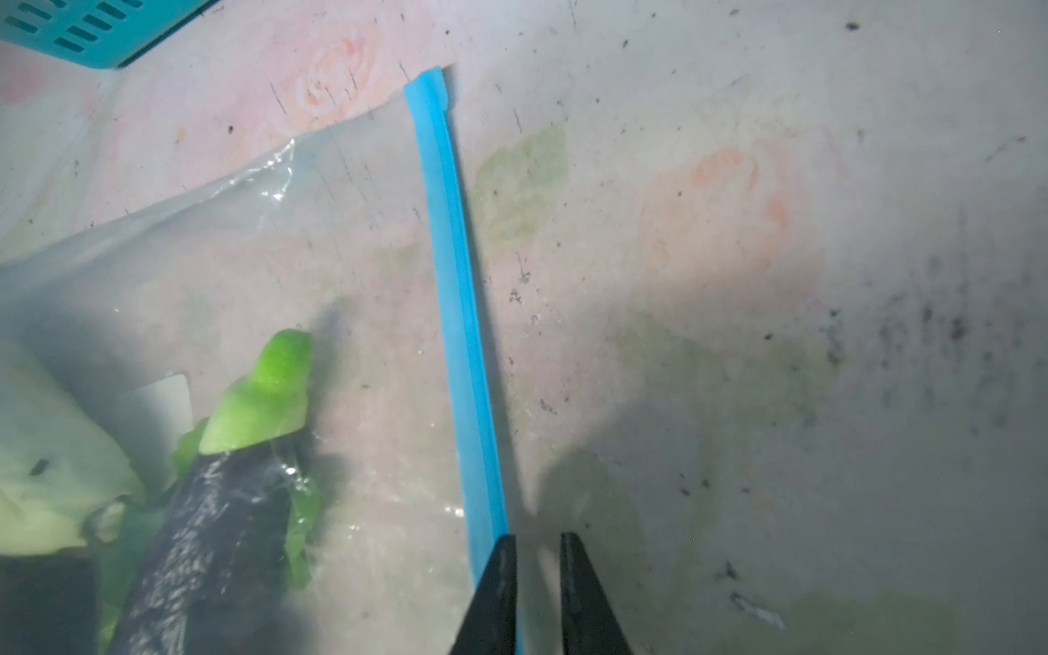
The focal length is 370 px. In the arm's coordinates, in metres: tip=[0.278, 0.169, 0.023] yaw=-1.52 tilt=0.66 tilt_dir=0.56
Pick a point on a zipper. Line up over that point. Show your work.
Zipper: at (454, 284)
Going straight down, the gripper lands at: (542, 538)
Error right in the picture ≈ -0.028 m
Error up in the picture ≈ 0.069 m
Picture right, in the arm's axes = (cos(yaw), sin(yaw)) = (cos(-1.52), sin(-1.52)) = (0.051, -0.999)
Picture up, in the arm's axes = (-sin(yaw), cos(yaw)) = (0.999, 0.051)
Move = error right · picture right + error up · picture up = -0.028 · (0.051, -0.999) + 0.069 · (0.999, 0.051) = (0.068, 0.031) m
New position = tip + move = (0.278, 0.169) + (0.068, 0.031) = (0.346, 0.200) m
Length of the move = √(0.068² + 0.031²) = 0.075 m
Already lined up (within 0.02 m)? 0.075 ≥ 0.02, so no
